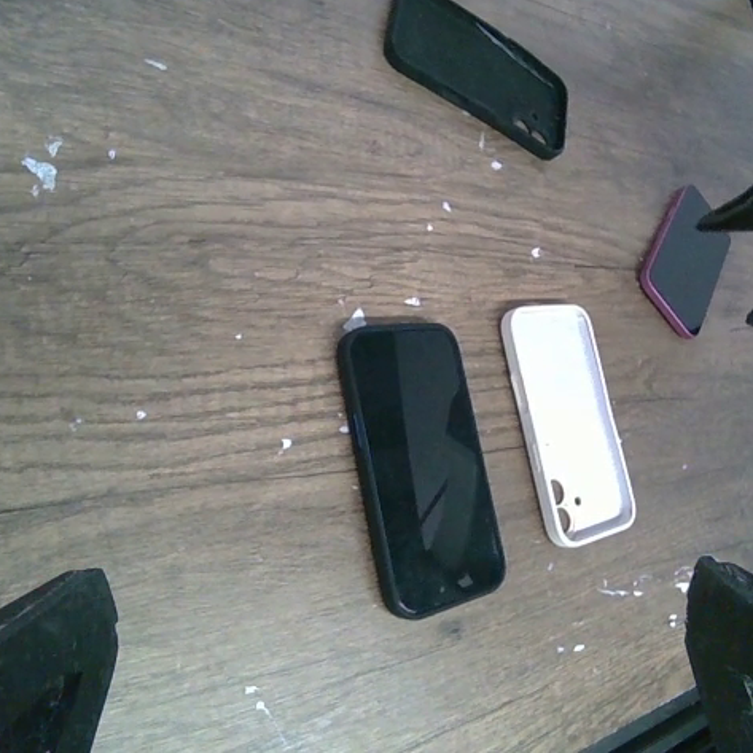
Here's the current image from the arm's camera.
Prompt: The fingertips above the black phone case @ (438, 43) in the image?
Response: no

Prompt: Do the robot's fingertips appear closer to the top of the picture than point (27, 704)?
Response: yes

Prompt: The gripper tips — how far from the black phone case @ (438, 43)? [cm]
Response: 41.7

